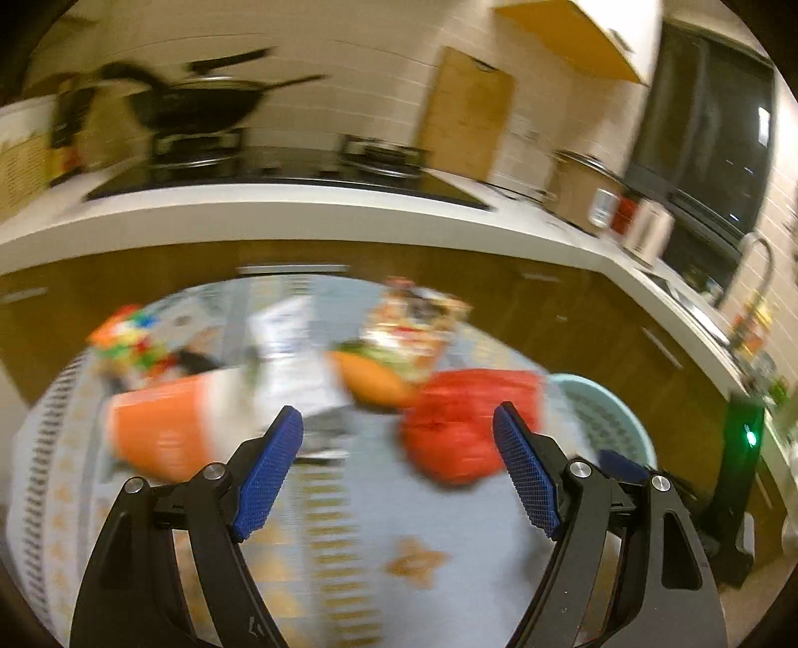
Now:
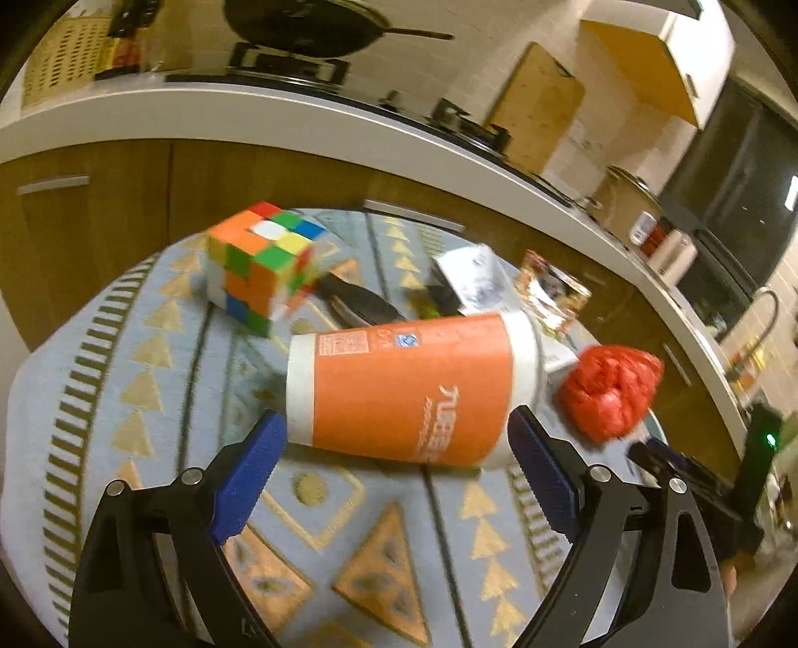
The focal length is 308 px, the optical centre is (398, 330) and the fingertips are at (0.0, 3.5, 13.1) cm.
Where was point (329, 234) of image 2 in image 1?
[196, 310]
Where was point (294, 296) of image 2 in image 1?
[152, 370]
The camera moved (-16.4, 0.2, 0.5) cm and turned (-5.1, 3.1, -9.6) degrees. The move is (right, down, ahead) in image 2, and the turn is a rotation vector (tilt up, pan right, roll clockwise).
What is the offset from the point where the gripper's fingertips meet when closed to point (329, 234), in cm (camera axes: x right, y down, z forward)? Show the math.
Match in image 1: (196, 310)
Lens distortion: too large to triangulate
Estimated depth ≈ 27.6 cm
Right of the camera ≈ -6.5 cm
Down from the camera ≈ -9.1 cm
From the fingertips = (right, down, depth) − fingertips = (-6.5, -9.1, 27.6) − (0.0, 3.5, 13.1) = (-6.5, -12.6, 14.5) cm
Would closing now pinch that exact spot? no
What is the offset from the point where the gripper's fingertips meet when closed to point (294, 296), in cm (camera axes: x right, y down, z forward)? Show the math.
Match in image 1: (152, 370)
Lens distortion: too large to triangulate
Estimated depth ≈ 18.4 cm
Right of the camera ≈ -6.5 cm
Down from the camera ≈ -2.1 cm
From the fingertips = (right, down, depth) − fingertips = (-6.5, -2.1, 18.4) − (0.0, 3.5, 13.1) = (-6.5, -5.6, 5.3) cm
Would closing now pinch that exact spot? no
